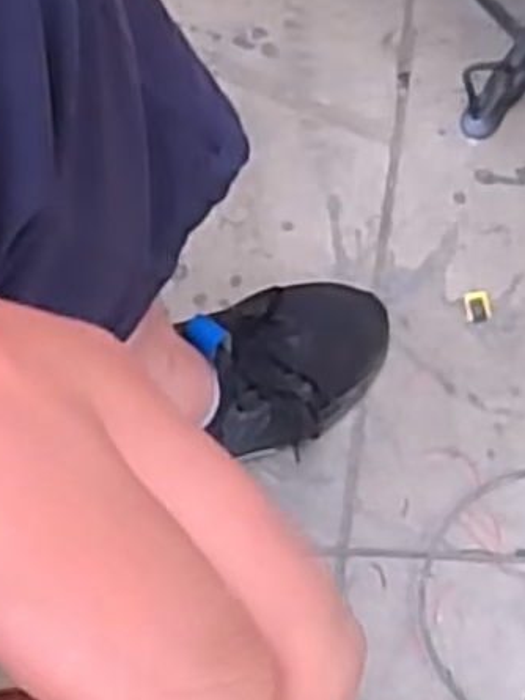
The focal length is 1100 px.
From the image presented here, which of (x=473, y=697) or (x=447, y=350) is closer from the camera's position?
(x=473, y=697)

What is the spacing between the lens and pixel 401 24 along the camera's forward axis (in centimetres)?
87.2

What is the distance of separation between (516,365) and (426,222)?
0.417ft

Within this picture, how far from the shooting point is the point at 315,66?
0.864m

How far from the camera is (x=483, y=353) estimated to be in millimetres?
775

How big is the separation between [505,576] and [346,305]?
212 millimetres

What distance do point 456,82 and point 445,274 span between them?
15.9 centimetres

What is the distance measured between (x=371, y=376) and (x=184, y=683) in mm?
648

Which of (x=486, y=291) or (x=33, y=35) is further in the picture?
(x=486, y=291)

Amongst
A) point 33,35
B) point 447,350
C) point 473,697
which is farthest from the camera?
point 447,350

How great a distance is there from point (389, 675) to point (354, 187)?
0.353 meters

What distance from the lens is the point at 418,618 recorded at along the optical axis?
2.354 feet

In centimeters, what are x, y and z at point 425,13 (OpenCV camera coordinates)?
(12.8, -26.3, 87.6)

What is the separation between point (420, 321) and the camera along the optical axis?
2.571ft

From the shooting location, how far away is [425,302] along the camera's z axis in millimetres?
789

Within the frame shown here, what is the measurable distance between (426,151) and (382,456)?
242 mm

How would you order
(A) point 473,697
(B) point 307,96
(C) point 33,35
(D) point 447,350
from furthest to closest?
(B) point 307,96 > (D) point 447,350 > (A) point 473,697 > (C) point 33,35

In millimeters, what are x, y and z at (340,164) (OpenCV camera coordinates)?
(59, -138, 834)

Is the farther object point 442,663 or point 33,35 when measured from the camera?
point 442,663

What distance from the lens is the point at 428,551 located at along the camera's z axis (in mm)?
733

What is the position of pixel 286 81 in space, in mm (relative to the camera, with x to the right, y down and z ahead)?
(20, -204, 857)

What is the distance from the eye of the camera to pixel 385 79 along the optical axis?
86.0 centimetres

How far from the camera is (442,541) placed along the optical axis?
735 millimetres
